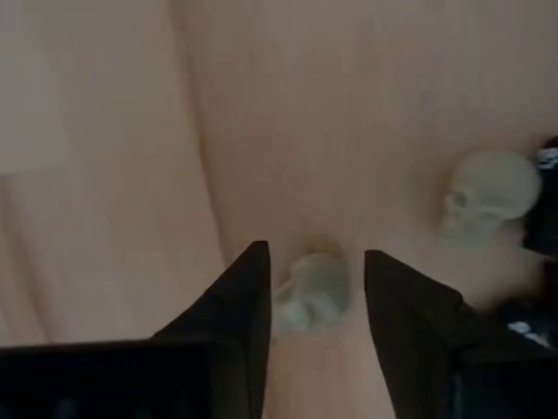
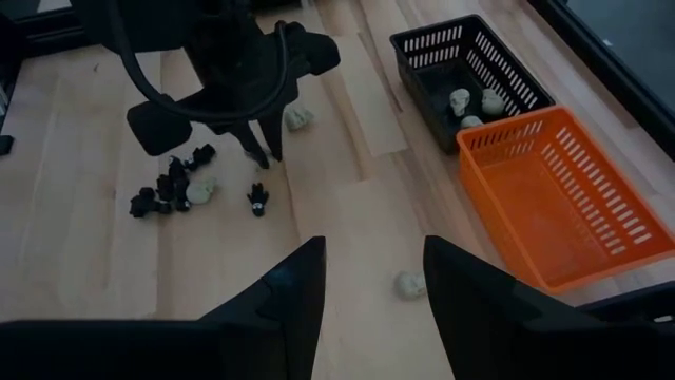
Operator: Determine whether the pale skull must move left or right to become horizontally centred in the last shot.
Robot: left
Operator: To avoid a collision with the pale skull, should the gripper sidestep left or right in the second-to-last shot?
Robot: left
